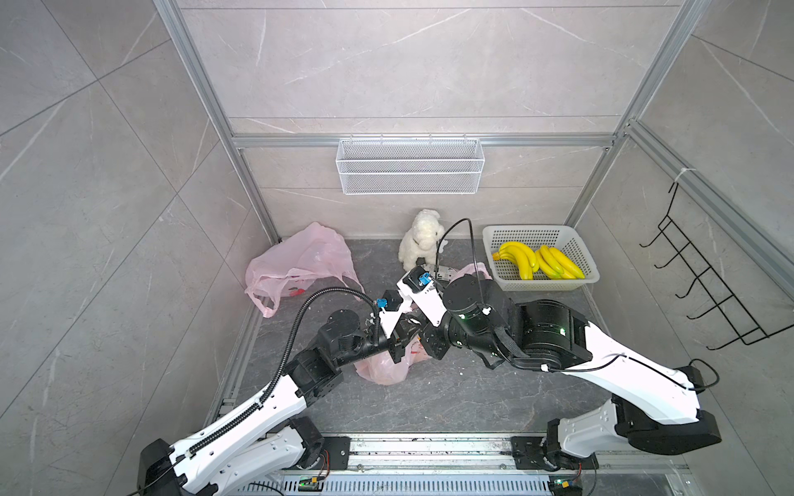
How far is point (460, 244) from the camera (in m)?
1.221
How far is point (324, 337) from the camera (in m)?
0.497
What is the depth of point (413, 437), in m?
0.784
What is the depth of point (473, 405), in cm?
82.7
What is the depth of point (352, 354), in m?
0.562
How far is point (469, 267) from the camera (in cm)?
79.3
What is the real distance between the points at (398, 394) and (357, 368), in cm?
13.7
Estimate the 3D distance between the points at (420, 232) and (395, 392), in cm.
49.1
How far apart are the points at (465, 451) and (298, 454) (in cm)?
40.8
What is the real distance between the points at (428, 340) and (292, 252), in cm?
78.3
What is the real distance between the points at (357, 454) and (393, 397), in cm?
16.1
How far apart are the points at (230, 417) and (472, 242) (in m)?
0.441
